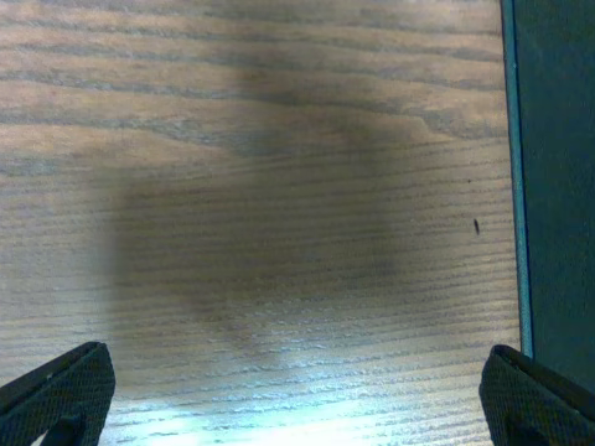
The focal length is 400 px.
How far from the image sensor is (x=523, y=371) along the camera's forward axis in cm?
7.9

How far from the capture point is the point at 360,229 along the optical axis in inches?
6.18

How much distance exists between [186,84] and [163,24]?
27 mm

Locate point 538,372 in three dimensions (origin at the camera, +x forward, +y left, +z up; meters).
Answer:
(0.077, -0.046, -0.029)

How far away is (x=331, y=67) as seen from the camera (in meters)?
0.164

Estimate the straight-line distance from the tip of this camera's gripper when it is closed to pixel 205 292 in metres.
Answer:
0.062

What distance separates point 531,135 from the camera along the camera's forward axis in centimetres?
16.3

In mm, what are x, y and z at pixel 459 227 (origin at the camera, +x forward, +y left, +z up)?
(162, -65, -2)

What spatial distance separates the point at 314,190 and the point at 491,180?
0.074 m

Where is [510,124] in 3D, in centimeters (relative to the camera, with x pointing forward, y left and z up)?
(17.0, -9.0, 4.2)

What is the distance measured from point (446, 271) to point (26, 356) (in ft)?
0.514

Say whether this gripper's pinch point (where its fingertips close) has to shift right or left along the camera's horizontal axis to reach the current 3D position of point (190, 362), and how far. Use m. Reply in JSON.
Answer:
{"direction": "left", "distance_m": 0.037}

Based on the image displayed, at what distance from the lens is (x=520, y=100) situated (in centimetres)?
16.9

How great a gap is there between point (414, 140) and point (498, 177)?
0.127 feet

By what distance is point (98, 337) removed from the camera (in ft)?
0.463

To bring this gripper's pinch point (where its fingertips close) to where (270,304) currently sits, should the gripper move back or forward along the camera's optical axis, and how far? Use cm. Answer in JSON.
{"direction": "forward", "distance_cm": 5.4}

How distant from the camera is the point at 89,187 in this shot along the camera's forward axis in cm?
14.7

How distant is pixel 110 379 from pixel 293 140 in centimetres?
10.3

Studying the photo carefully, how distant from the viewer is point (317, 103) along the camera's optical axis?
0.161 m

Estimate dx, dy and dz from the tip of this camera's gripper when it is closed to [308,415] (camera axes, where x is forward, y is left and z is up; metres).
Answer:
(0.051, -0.005, -0.036)

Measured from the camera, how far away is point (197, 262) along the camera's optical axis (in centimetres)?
14.8

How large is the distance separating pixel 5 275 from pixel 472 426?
0.180 metres
